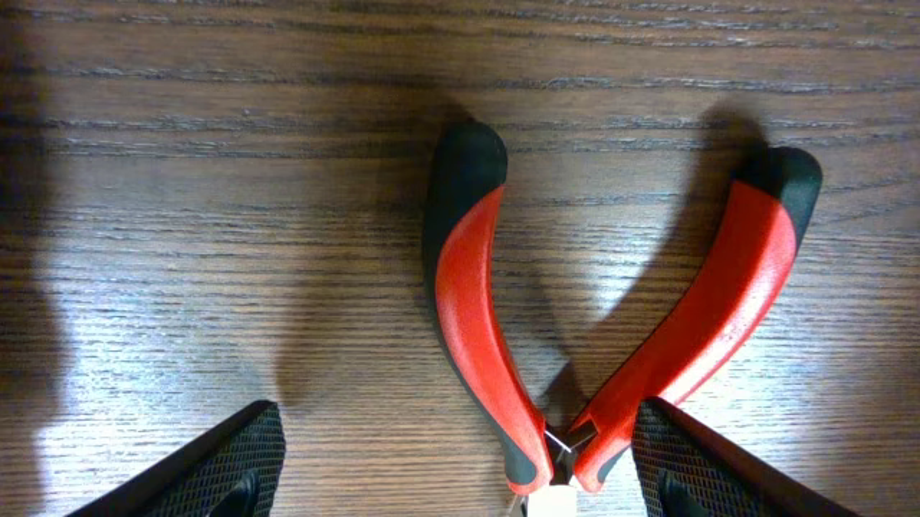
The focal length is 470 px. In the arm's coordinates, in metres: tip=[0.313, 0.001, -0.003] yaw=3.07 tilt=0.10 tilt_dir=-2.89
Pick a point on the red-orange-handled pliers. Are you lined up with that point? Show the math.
Red-orange-handled pliers: at (713, 318)
Where the gripper would land: (453, 393)
Offset right in the image ≈ 0.051 m
Offset up in the image ≈ 0.023 m
Image right, in the arm's axes = (cos(yaw), sin(yaw)) = (cos(3.07), sin(3.07)) = (-0.997, 0.072)
Image up, in the arm's axes = (-sin(yaw), cos(yaw)) = (-0.072, -0.997)
Move = offset right × image right + offset up × image up = 0.051 × (-0.997, 0.072) + 0.023 × (-0.072, -0.997) = (-0.053, -0.019) m
Goal = tip + move = (0.313, 0.001) + (-0.053, -0.019) = (0.260, -0.018) m
Length of the move = √((-0.053)² + (-0.019)²) = 0.056 m
Lined up (within 0.02 m)? 0.056 ≥ 0.02, so no
